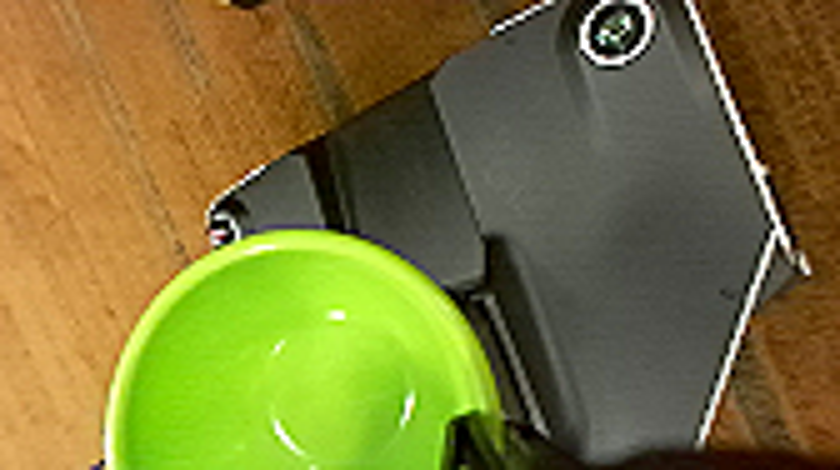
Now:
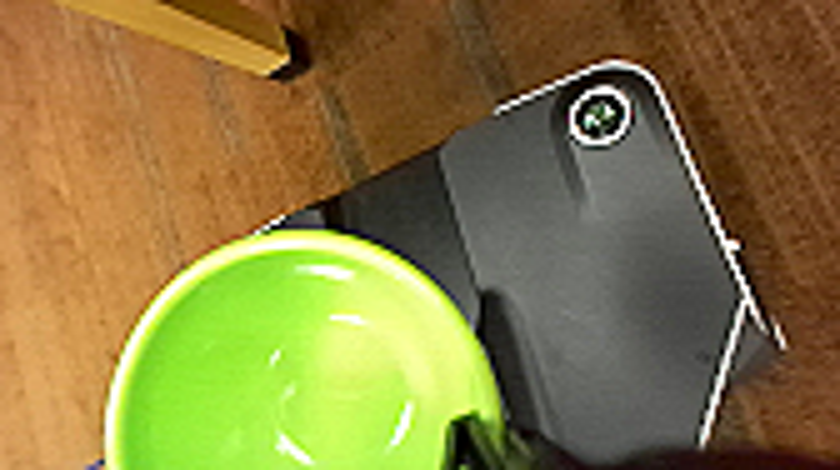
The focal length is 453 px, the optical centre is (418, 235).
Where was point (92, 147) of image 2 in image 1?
[50, 97]
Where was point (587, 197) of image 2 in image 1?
[599, 125]
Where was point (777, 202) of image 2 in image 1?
[798, 113]
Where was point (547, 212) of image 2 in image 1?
[556, 145]
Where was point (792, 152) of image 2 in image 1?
[818, 56]
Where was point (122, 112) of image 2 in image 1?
[75, 55]
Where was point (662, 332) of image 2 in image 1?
[682, 268]
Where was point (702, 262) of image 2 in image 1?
[730, 192]
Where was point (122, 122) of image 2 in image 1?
[77, 66]
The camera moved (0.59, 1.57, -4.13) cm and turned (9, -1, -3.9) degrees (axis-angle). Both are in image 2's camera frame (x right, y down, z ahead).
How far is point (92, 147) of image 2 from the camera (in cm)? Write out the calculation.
In image 1: (50, 97)
Lens distortion: small
Corrected for the turn = (50, 97) rotated by (-9, 1, 3.9) degrees = (84, 150)
Disparity in x = 84 − 92 = -8 px, too small to triangulate
Depth ≈ 132.8 cm
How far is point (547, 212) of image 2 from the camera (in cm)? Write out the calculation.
In image 1: (556, 145)
Lens distortion: small
Corrected for the turn = (556, 145) rotated by (-9, 1, 3.9) degrees = (566, 227)
Disparity in x = 566 − 547 = 19 px
Pixels from centre = 566 − 418 = 148 px
Depth = (focal length × move right − pixels from centre × move ahead) ÷ disparity = (453 × 0.59 − 148 × (-4.13)) ÷ 19 = (267.27 − (-611.24)) ÷ 19 = 878.51 ÷ 19 = 46.2 cm
